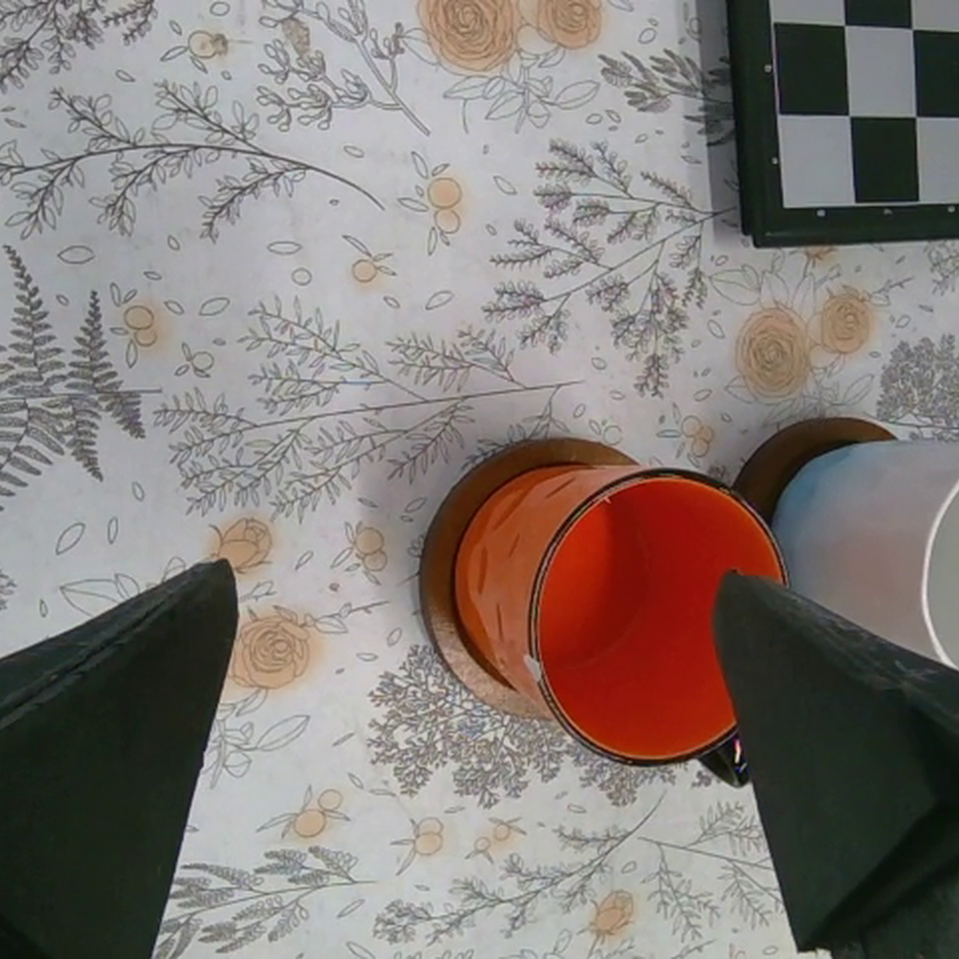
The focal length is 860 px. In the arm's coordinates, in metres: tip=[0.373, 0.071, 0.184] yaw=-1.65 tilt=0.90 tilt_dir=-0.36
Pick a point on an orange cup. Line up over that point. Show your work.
Orange cup: at (638, 610)
Where the gripper would land: (326, 529)
Offset right in the picture ≈ 0.117 m
Offset up in the picture ≈ -0.032 m
Picture right, in the arm's axes = (cos(yaw), sin(yaw)) = (cos(-1.65), sin(-1.65)) = (-0.079, -0.997)
Picture up, in the arm's axes = (-sin(yaw), cos(yaw)) = (0.997, -0.079)
Move = offset right · picture right + offset up · picture up = 0.117 · (-0.079, -0.997) + (-0.032) · (0.997, -0.079) = (-0.041, -0.114) m
Goal = tip + move = (0.373, 0.071) + (-0.041, -0.114) = (0.332, -0.043) m
Length of the move = √((-0.041)² + (-0.114)²) = 0.121 m
Already lined up (within 0.02 m)? 0.121 ≥ 0.02, so no
